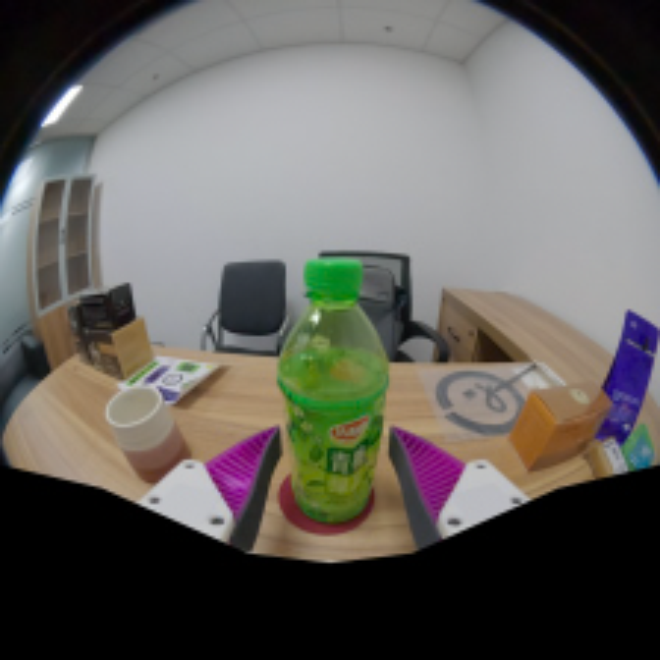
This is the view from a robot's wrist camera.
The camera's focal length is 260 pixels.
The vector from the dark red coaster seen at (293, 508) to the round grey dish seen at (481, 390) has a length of 32cm.
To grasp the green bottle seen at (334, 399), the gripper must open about 6cm.
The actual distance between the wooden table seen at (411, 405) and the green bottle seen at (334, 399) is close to 25cm.
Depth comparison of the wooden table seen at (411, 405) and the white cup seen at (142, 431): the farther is the wooden table.
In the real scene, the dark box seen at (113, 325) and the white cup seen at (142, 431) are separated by 28cm, point to point.
